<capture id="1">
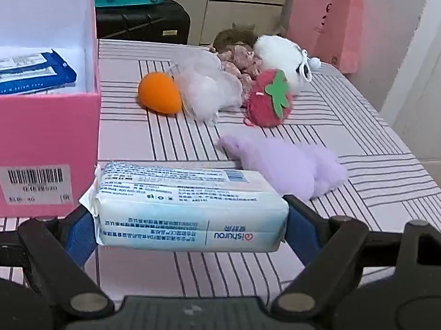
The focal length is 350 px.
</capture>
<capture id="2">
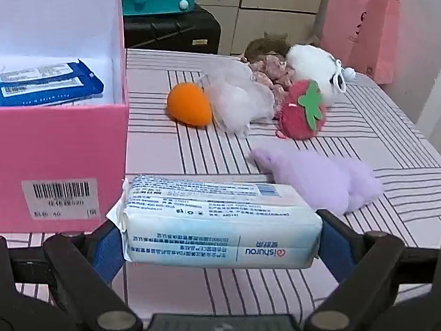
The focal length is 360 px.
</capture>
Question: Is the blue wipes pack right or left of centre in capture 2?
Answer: Left

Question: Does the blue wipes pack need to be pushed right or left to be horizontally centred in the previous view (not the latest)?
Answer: Right

